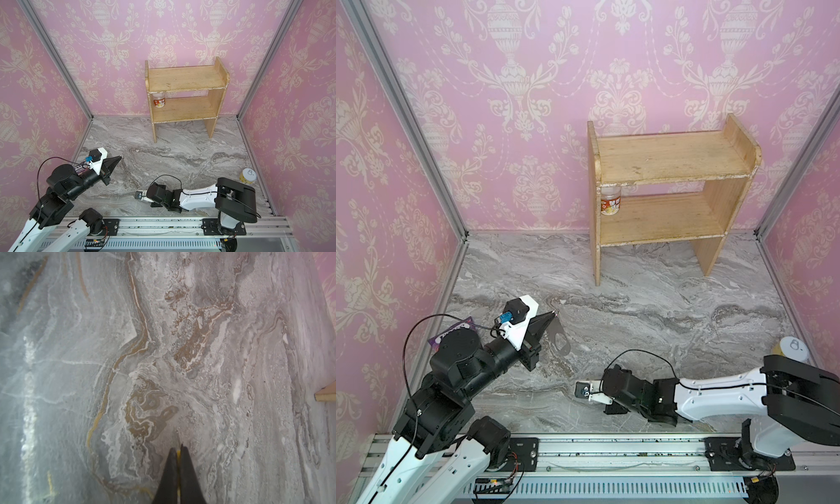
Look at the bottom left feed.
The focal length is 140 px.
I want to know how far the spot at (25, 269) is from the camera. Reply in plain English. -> Around 0.113 meters.
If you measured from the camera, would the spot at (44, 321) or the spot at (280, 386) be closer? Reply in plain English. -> Going with the spot at (44, 321).
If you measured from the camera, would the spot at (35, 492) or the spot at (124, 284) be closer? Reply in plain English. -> the spot at (35, 492)
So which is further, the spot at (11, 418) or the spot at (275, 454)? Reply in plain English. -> The more distant is the spot at (275, 454).
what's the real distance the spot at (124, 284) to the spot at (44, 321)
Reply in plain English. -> They're about 0.075 meters apart.
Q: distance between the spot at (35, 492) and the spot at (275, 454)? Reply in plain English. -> Just about 0.258 meters.
